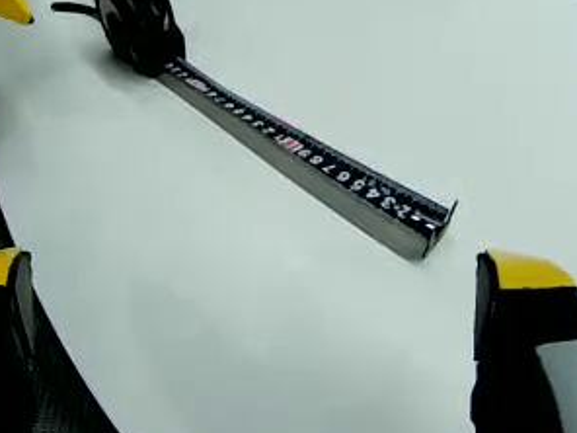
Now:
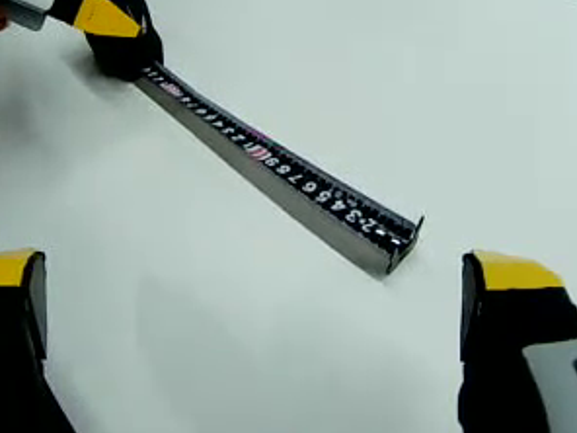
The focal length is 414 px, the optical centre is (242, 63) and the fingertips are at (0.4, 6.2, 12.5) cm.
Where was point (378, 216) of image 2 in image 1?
[411, 202]
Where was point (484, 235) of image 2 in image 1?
[511, 219]
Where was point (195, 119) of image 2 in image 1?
[224, 114]
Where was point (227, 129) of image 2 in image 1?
[256, 122]
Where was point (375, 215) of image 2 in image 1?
[409, 201]
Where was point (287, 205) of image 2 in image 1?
[321, 194]
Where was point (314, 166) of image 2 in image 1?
[346, 156]
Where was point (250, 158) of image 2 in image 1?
[282, 150]
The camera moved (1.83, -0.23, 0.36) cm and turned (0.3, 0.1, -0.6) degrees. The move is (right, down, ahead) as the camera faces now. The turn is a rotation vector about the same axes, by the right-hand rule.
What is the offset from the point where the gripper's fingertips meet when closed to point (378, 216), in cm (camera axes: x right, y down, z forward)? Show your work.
Same point in image 1: (411, 202)
Lens distortion: too large to triangulate
Depth ≈ 18.9 cm
Right of the camera ≈ 6.8 cm
Down from the camera ≈ 7.7 cm
From the fingertips = (right, down, depth) − fingertips = (6.8, 7.7, 18.9) − (0.4, 6.2, 12.5) = (6.4, 1.5, 6.4) cm
Would the fingertips close on that exact spot? no
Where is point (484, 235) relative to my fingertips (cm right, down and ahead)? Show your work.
Same point in image 1: (511, 219)
Lens distortion: too large to triangulate
Depth ≈ 17.8 cm
Right of the camera ≈ 12.8 cm
Down from the camera ≈ 9.1 cm
From the fingertips = (right, down, depth) − fingertips = (12.8, 9.1, 17.8) − (0.4, 6.2, 12.5) = (12.4, 2.9, 5.3) cm
Would the fingertips close on that exact spot? no
